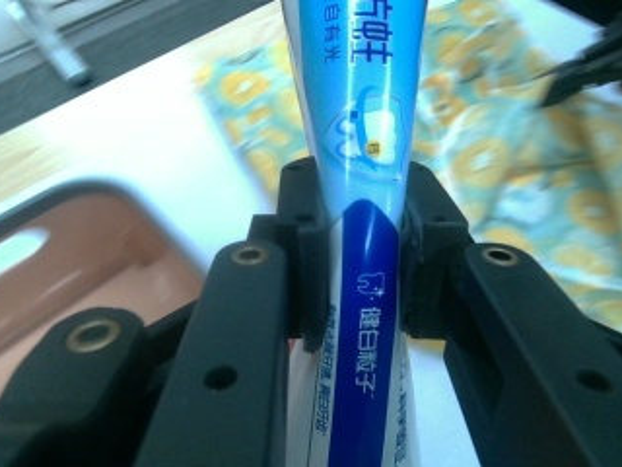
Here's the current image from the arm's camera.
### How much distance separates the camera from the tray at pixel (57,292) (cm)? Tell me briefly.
Estimated at 28.6 centimeters.

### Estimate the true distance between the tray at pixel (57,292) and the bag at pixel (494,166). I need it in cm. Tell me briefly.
Looks like 34.6 centimeters.

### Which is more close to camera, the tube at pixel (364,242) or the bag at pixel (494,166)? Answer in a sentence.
Pretty sure it's the tube.

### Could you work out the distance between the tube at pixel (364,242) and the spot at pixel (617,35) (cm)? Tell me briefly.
36.4 centimeters

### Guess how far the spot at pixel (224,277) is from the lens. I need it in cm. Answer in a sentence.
Its depth is about 7.3 centimeters.

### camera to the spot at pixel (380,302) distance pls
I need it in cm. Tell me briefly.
Estimated at 8.9 centimeters.

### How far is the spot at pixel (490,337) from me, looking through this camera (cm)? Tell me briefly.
Looks like 6.6 centimeters.

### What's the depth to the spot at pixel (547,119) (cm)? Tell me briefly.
Around 37.3 centimeters.

